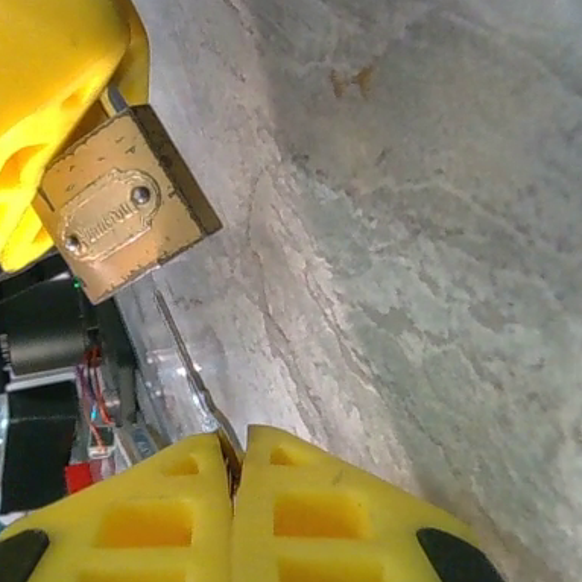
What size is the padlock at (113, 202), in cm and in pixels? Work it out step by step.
Real span ≈ 2.8 cm
Opposite edges: (53, 239), (183, 160)
Span in pixels = √((183 - 53)² + (239 - 160)²) = 152 px
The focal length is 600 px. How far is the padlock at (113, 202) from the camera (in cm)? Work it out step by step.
Depth = focal length × real span / span in pixels = 600 × 2.8 / 152 = 11.1 cm
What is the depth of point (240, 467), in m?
0.08
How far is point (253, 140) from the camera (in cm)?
12.7
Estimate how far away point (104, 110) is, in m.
0.10
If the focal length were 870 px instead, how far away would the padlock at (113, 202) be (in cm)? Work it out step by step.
Depth = focal length × real span / span in pixels = 870 × 2.8 / 152 = 16.0 cm
